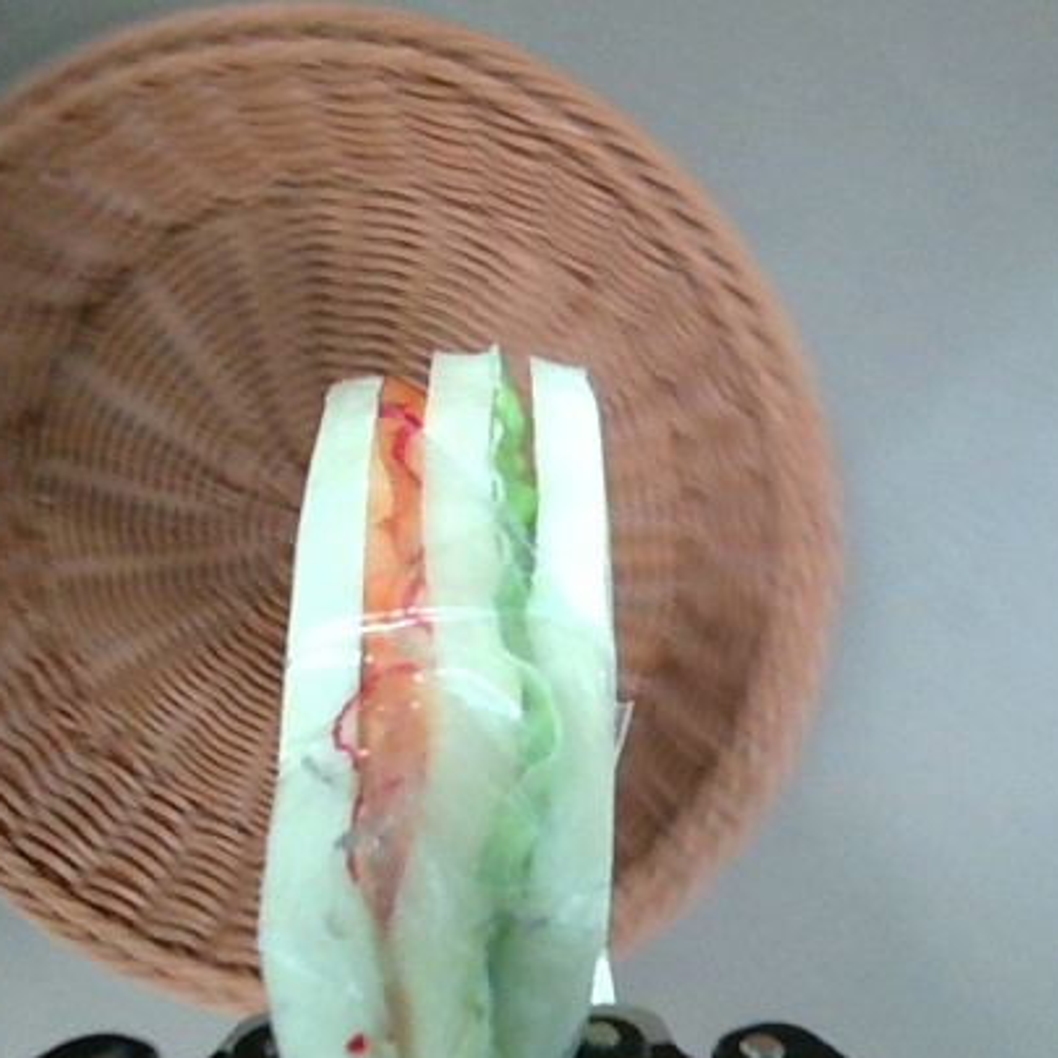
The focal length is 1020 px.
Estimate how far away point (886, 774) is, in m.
0.35
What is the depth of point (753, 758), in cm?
29.0
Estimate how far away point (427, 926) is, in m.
0.10
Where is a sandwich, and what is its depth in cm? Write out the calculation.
Position in the image: (442, 779)
Opposite edges: (278, 751), (614, 767)
Size in pixels = sqrt((614 - 278)^2 + (767 - 751)^2) = 336 px
Physical size ≈ 3.9 cm
Distance from the camera = focal length * physical size / size in pixels = 1020 * 3.9 / 336 = 11.8 cm
